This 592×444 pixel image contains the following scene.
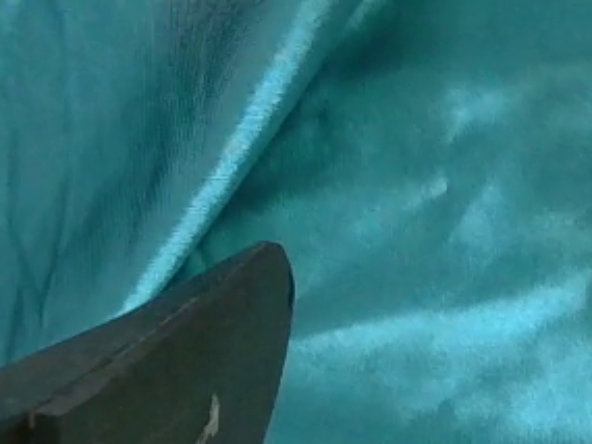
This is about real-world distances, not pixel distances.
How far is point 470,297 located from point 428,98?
52mm

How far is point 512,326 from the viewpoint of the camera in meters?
0.222

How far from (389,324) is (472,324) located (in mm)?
23

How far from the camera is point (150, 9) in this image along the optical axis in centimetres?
24.4

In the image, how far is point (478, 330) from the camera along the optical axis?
0.227m

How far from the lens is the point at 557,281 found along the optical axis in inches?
8.33

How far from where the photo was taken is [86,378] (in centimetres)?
9.8

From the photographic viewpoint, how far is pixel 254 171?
0.245 m

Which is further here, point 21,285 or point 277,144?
point 21,285

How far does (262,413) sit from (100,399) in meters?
0.052

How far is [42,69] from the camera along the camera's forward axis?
0.885 feet

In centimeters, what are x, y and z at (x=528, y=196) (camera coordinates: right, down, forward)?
(5.4, -0.6, 20.8)

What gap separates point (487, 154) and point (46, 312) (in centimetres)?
15.6

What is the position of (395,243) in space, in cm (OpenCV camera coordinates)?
(2.6, 0.6, 23.1)

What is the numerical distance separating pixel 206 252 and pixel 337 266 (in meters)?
0.040

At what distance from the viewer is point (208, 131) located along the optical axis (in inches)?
9.50

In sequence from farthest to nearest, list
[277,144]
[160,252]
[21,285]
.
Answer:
1. [21,285]
2. [160,252]
3. [277,144]

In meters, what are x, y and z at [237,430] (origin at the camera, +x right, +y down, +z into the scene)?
(-0.007, 0.028, 0.131)

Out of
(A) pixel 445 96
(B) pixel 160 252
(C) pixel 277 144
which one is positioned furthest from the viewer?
(B) pixel 160 252

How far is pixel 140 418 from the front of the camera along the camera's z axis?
0.334 feet

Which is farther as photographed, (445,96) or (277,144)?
(277,144)

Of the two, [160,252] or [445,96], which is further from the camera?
[160,252]

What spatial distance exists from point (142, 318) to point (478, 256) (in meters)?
0.119
